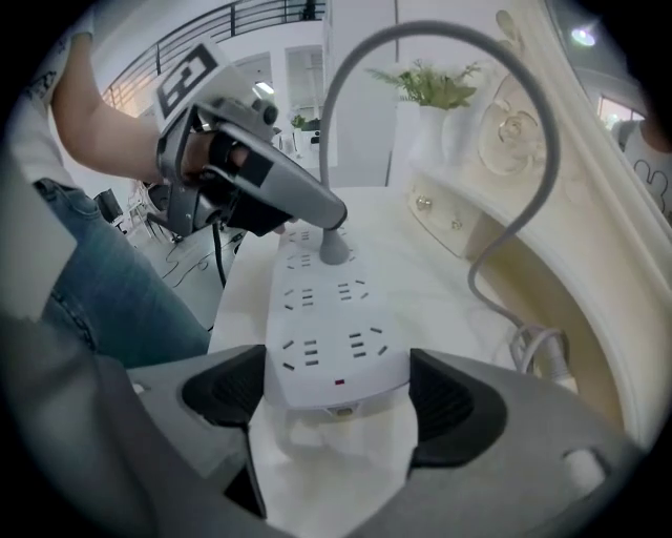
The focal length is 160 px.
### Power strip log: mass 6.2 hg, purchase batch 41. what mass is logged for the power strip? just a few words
6.2 hg

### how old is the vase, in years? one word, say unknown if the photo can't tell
Unknown

### i need the depth for the white power strip at (331, 336)
roughly 88 mm

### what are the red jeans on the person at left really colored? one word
Blue

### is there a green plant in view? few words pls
Yes, there is.

